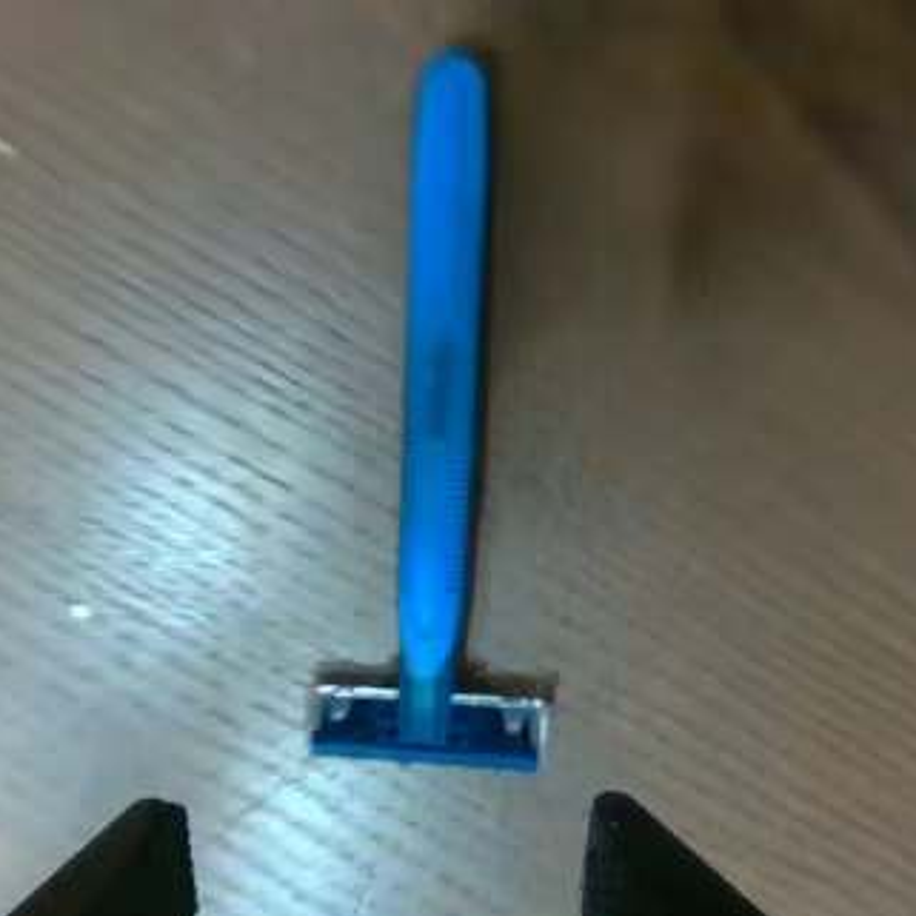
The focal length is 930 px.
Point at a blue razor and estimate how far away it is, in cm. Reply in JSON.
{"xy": [406, 717], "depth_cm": 16.3}
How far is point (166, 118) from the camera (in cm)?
14.0
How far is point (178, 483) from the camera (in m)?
0.160
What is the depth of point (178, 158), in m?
0.142
